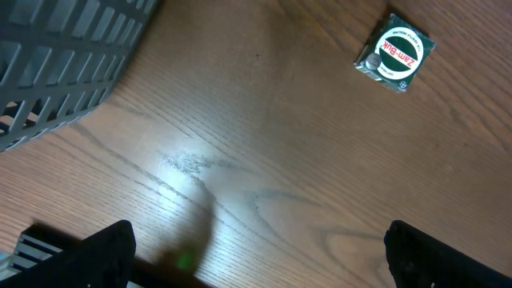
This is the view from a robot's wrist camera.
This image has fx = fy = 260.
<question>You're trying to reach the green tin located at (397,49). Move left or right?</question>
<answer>Right.</answer>
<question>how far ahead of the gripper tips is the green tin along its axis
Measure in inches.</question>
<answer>9.2 inches.</answer>
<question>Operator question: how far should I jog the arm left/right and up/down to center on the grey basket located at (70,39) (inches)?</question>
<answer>Left 4.6 inches / up 2.4 inches.</answer>
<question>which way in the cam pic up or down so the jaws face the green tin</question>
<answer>Up.</answer>
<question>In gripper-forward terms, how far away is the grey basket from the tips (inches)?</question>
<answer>4.0 inches.</answer>
